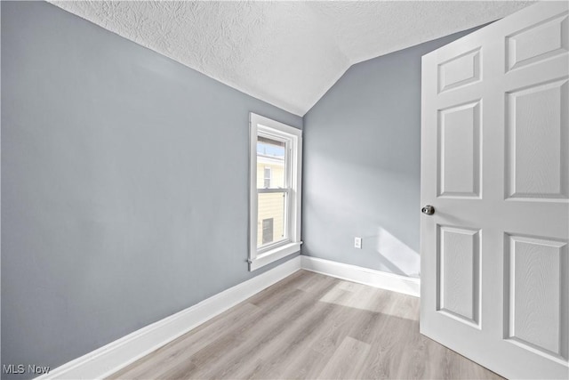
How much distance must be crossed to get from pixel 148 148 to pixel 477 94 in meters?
2.12

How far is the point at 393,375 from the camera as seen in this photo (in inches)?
55.7

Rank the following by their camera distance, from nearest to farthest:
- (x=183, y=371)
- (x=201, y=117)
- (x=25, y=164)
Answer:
1. (x=25, y=164)
2. (x=183, y=371)
3. (x=201, y=117)

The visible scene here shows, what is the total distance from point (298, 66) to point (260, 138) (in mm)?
826

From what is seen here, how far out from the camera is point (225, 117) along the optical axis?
2.11m

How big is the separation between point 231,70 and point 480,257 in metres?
2.26

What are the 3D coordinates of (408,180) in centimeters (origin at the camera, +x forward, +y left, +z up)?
(239, -123, 10)

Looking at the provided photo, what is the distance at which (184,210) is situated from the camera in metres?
1.82

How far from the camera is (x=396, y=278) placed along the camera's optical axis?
8.15 feet

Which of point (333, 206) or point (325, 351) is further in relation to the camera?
point (333, 206)

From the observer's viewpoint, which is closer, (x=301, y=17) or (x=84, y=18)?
(x=84, y=18)

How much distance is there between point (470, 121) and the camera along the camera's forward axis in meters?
1.54

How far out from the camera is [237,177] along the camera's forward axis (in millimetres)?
2248

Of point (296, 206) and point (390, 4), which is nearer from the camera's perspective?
point (390, 4)

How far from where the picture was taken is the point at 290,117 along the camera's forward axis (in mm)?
2893

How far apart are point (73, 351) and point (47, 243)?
0.61m

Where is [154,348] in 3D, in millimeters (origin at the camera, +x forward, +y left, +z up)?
(1614, 873, -1060)

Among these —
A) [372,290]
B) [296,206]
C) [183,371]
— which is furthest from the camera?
[296,206]

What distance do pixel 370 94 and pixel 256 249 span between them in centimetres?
204

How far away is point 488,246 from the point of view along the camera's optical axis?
1.46 metres

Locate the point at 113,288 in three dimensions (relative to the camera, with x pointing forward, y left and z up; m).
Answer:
(1.45, 1.03, -0.59)

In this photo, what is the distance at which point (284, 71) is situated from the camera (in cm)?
237

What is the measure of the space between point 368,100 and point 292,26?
3.68ft
